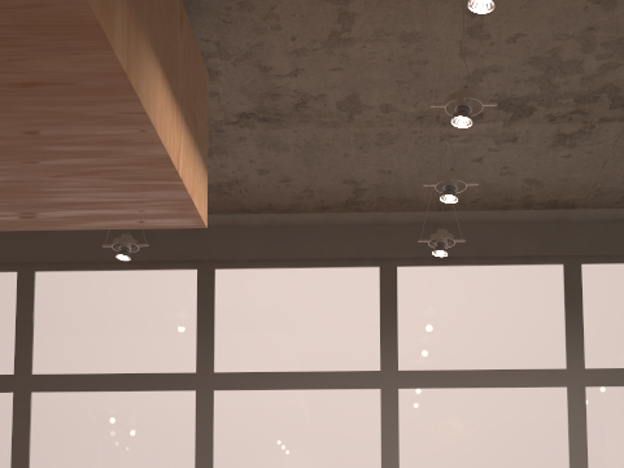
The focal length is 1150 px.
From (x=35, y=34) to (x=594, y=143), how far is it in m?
3.39

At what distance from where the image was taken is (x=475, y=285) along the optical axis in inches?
251

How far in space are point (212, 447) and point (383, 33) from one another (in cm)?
270

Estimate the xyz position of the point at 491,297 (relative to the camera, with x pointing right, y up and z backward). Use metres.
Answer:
(0.99, -0.35, -6.34)

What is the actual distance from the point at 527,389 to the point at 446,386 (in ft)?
1.44

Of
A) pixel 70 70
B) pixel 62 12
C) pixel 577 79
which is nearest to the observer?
pixel 62 12

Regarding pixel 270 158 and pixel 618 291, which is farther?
pixel 618 291

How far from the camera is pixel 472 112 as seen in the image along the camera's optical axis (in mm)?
4112

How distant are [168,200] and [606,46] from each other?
6.06ft

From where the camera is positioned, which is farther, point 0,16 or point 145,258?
point 145,258

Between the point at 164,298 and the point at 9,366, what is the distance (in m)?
0.94

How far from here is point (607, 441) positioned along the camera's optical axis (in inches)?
239

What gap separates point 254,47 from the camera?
15.1 ft

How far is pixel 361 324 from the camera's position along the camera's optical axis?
635 centimetres

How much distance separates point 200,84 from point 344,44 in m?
0.70

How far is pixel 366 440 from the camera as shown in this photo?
20.2 ft

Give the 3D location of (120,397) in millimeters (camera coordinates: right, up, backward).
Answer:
(-1065, -900, -6313)

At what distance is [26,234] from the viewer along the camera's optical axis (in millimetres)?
6573

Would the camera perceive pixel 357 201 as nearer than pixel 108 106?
No

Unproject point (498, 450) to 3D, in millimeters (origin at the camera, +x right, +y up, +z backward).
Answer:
(1013, -1164, -6093)

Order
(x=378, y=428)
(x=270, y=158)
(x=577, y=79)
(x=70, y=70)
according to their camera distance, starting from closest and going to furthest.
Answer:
(x=70, y=70) → (x=577, y=79) → (x=270, y=158) → (x=378, y=428)

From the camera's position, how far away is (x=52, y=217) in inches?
160

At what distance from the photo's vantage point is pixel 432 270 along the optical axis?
6.41 m
